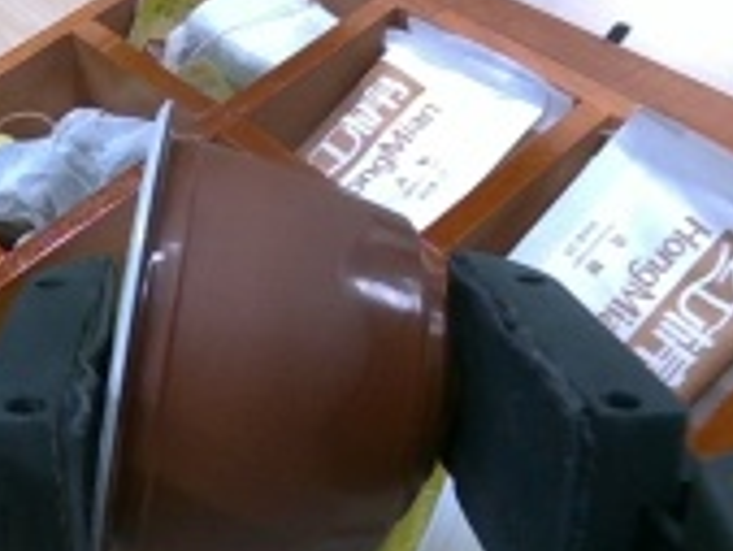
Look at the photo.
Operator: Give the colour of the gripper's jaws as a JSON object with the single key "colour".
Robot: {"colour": "black"}
Operator: Depth of the brown capsule at pixel (279, 375) from the viewer, in cm? No need to be exact. Just the number.
Robot: 9
Operator: Which one is closer to the lens, pixel (479, 284) or pixel (19, 453), in this image?
Robot: pixel (19, 453)
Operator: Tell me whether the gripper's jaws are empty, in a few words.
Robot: No, they're holding something.
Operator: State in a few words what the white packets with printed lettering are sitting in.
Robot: A wooden box with compartments
Operator: What's the distance to pixel (62, 132) from the camera position, in cm? No need to be exact. Just the number.
Robot: 23
Operator: What depth would a depth sensor at the camera report for pixel (548, 206), in cm? No need to be exact. Just the number.
Robot: 22
